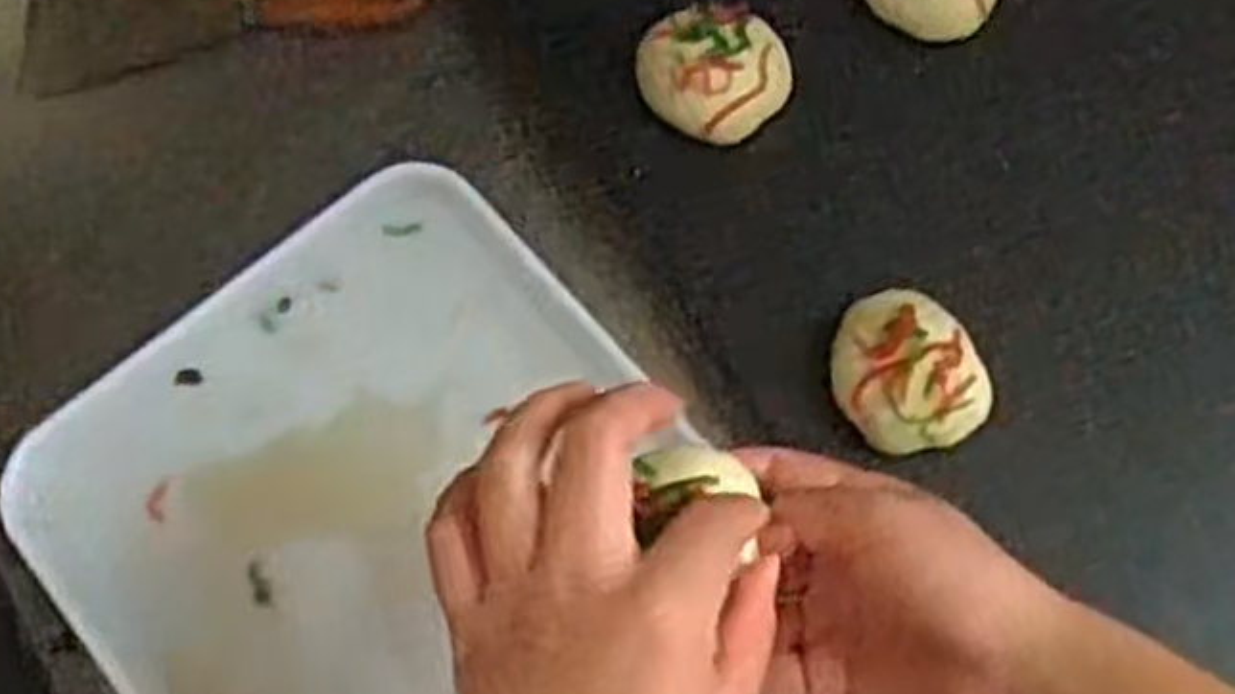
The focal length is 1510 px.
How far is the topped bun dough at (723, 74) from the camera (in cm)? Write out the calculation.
Edges: (634, 74), (793, 74)
True size: about 7.4 cm
Size in the image = 793 - 634 = 159 px
Distance from the camera = focal length * true size / size in the image = 1510 * 7.4 / 159 = 70.3 cm
